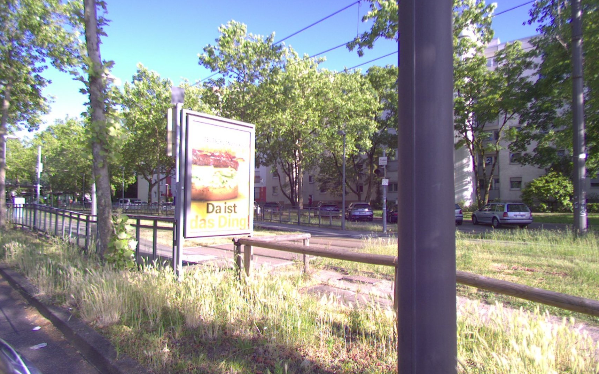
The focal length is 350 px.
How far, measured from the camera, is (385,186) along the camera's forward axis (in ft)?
153

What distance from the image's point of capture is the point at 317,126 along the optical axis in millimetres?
29779

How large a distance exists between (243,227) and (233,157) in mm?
1186

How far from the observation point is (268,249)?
33.0ft

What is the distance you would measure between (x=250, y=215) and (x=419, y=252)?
15.4ft

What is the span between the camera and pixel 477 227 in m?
21.3

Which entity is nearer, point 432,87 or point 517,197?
point 432,87

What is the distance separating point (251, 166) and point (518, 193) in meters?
39.9

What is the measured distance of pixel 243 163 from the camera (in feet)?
20.2

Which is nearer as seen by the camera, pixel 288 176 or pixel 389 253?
pixel 389 253

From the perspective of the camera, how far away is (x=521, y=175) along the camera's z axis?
37577mm

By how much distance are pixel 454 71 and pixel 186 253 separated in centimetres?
871

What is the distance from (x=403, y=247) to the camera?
32.4 ft

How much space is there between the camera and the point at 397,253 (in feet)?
28.1

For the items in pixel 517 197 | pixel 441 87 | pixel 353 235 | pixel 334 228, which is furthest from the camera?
pixel 517 197

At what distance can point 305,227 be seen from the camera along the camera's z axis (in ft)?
57.4

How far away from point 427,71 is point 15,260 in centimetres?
874

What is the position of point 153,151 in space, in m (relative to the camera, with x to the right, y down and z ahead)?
(-15.91, -3.75, 37.79)

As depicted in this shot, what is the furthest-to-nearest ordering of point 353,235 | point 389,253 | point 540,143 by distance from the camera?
point 540,143 > point 353,235 > point 389,253

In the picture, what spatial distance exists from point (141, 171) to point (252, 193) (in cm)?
5102

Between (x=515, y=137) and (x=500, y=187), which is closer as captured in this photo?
(x=515, y=137)

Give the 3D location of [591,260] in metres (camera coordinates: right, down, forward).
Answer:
(5.19, 1.26, 6.15)

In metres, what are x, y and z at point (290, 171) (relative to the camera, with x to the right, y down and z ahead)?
(-1.27, -2.02, 46.67)
